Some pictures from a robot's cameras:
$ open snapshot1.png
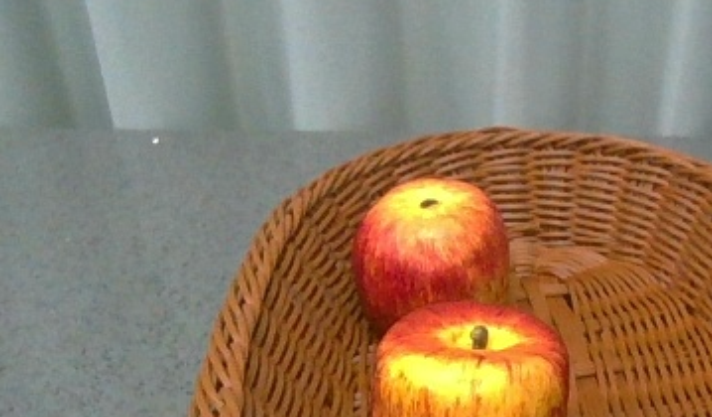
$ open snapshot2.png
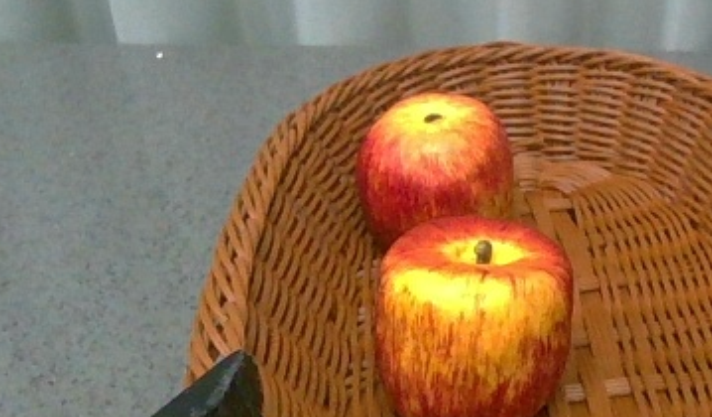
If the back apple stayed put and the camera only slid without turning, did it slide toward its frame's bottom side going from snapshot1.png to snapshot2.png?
yes

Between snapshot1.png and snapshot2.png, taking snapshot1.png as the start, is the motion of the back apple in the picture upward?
yes

